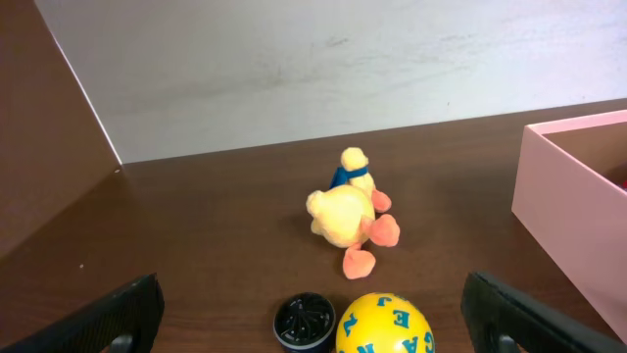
In this image, the depth of pixel (188, 79) is roughly 61.3 centimeters.
The estimated distance from pixel (310, 286) to pixel (184, 251) is 18.4 centimeters.
Depth-wise, of pixel (477, 285) and pixel (184, 251), the nearer is pixel (477, 285).
In this image, the depth of pixel (499, 211) is roughly 35.8 centimeters.
